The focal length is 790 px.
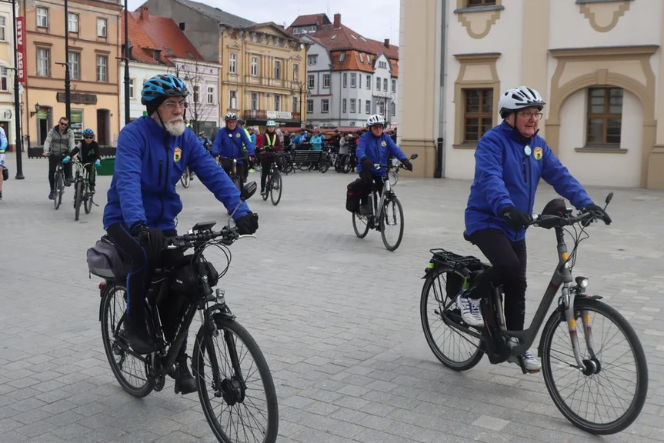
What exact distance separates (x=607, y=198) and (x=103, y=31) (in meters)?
56.9

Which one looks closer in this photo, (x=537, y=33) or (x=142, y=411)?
(x=142, y=411)

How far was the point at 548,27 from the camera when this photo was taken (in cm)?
2195

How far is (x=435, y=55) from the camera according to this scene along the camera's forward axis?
2416 cm

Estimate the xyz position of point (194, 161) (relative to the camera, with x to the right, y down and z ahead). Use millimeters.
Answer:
(-731, -321, 4254)

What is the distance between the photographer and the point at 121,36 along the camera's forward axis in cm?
5872

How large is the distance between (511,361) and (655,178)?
57.6ft

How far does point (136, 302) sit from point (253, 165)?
12.8 m

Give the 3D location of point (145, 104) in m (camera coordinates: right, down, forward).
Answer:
(-0.95, -0.60, 4.09)

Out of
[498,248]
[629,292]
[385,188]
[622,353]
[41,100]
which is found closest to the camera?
[622,353]

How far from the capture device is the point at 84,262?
9.31 m

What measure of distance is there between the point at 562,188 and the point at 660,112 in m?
17.6

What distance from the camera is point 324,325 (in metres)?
6.36

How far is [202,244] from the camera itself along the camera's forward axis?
3776 mm

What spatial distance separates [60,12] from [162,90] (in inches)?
2148

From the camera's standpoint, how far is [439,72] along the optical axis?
24.2 metres

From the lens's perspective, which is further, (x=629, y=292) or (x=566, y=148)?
(x=566, y=148)

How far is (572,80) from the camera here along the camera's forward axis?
71.1 feet

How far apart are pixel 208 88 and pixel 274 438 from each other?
217 ft

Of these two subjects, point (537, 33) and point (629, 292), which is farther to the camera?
point (537, 33)

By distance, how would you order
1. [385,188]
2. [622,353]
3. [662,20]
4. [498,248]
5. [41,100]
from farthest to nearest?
[41,100] > [662,20] > [385,188] > [498,248] > [622,353]

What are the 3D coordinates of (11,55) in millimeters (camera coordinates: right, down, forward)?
(-19877, -10296, 50153)

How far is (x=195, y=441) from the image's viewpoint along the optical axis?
398 cm
